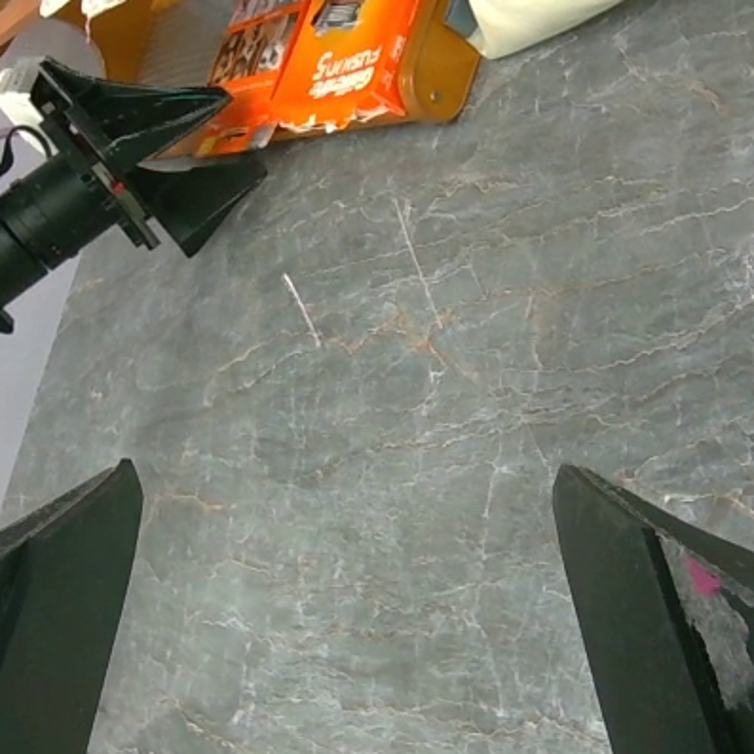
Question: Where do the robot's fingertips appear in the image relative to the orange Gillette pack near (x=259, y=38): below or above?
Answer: below

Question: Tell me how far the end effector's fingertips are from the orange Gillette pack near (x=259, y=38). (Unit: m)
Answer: 0.419

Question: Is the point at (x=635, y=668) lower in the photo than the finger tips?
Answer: yes

